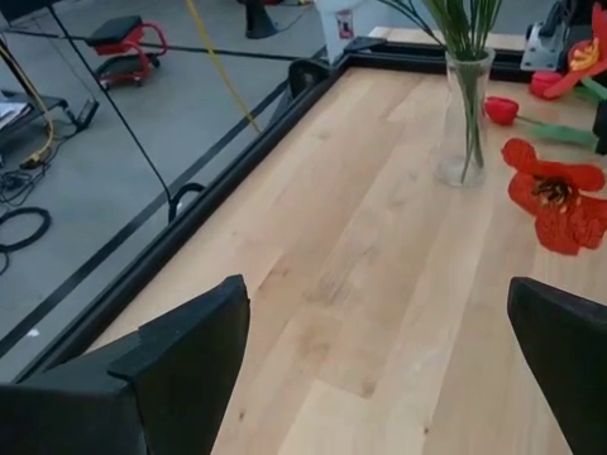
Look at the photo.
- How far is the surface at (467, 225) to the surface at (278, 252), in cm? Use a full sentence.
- The direct distance between the surface at (467, 225) and the surface at (278, 252) works out to 20.2 cm.
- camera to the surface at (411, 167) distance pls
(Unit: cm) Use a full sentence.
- Relative to the camera, the surface at (411, 167) sits at a depth of 50.4 cm.
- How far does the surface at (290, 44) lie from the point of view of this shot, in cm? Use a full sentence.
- The distance from the camera to the surface at (290, 44) is 334.4 cm.
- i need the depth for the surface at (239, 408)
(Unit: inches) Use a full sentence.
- Looking through the camera, the surface at (239, 408) is about 12.8 in away.
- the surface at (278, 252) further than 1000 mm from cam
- No
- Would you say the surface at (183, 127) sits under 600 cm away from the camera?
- Yes
